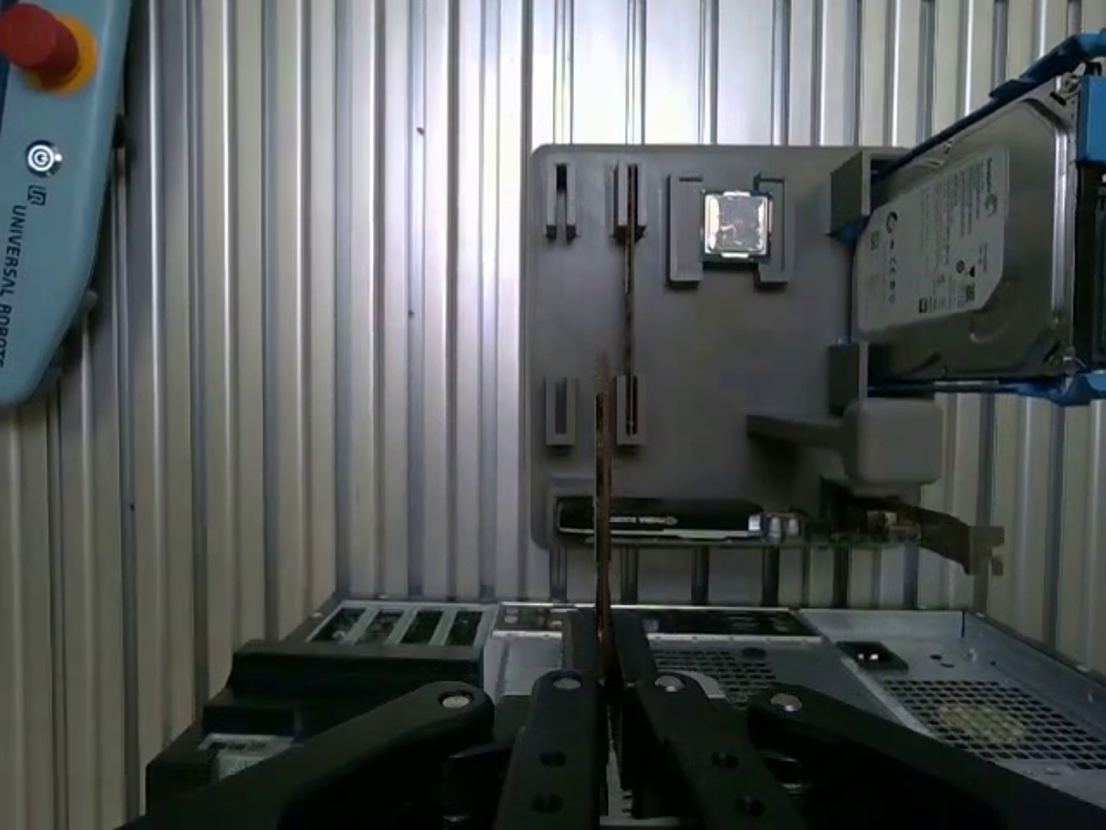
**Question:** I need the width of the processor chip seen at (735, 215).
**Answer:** About 3.4 cm, judging by the image.

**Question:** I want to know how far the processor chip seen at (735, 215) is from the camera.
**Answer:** Looks like 35.0 cm.

